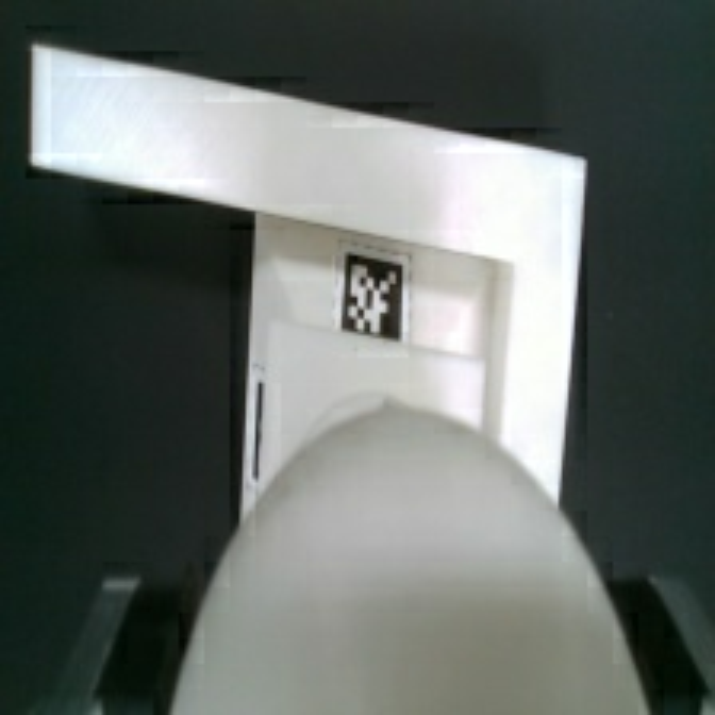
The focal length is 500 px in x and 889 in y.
Input: Please estimate how far point 199,75 lies from point 368,263. Report lengths in inches. Leave out the unit.
Output: 3
Input: Which one's nearer, point 84,544 or point 477,250?
Output: point 477,250
Input: Find the depth of point 23,352. Report lengths in inches. Leave out the unit.
Output: 7
Input: Tell me if point 90,119 is farther away than point 199,75. Reply YES or NO.
Output: NO.
Input: Is point 151,75 more distant from the camera than 14in? Reply YES or NO.
Output: NO.
